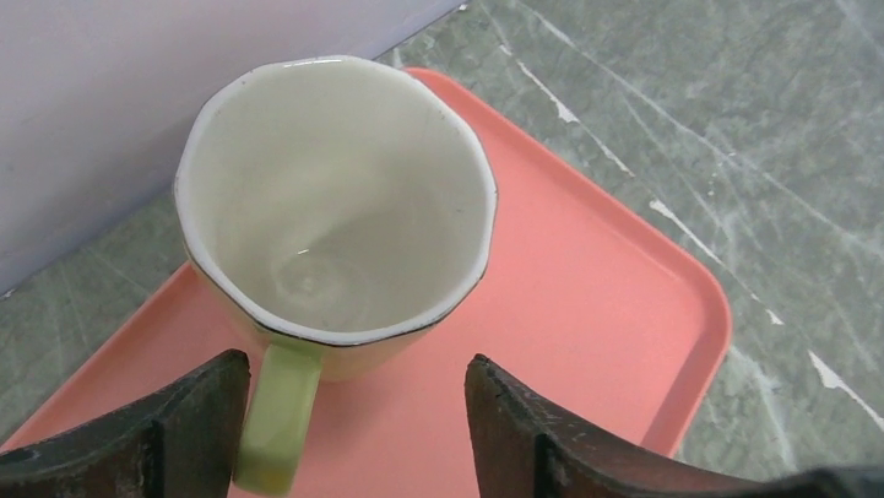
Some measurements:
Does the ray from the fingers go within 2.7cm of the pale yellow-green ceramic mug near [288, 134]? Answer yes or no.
no
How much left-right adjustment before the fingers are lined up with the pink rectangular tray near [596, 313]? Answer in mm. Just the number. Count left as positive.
-114
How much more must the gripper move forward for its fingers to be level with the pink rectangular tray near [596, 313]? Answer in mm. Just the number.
79
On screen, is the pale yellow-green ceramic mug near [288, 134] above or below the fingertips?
above
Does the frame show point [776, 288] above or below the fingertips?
above
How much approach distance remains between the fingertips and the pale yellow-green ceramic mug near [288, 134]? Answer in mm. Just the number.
61
